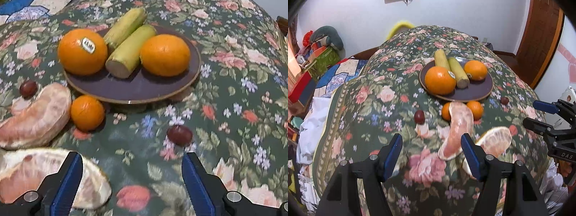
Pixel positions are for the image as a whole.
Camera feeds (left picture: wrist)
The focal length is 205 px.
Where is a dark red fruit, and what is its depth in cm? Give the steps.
Location: (179, 134)
Endpoints: (167, 129), (192, 141)
Apparent size = sqrt((192 - 167)^2 + (141 - 129)^2) = 28 px
Actual size ≈ 2.8 cm
Distance = focal length * actual size / apparent size = 205 * 2.8 / 28 = 20.5 cm
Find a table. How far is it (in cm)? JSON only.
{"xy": [267, 119], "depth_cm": 23.2}
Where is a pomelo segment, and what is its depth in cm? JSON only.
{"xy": [28, 175], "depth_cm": 16.0}
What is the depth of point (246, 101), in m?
0.244
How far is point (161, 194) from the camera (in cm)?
16.8
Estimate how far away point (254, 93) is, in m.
0.257
